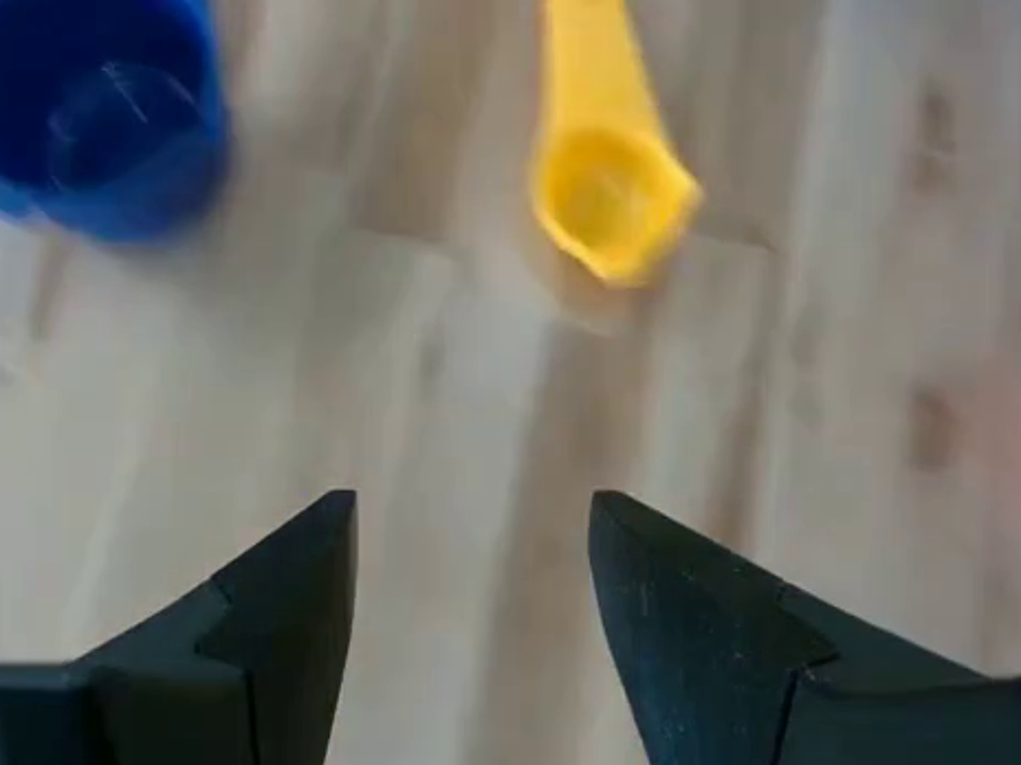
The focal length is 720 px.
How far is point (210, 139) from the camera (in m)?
0.225
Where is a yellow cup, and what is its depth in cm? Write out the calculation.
Position in the image: (610, 187)
Endpoints: (533, 143), (670, 143)
Size in pixels = 670 - 533 = 137 px
True size ≈ 5.0 cm
Distance = focal length × true size / size in pixels = 720 × 5.0 / 137 = 26.3 cm
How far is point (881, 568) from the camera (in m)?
0.261
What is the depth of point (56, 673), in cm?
3.5
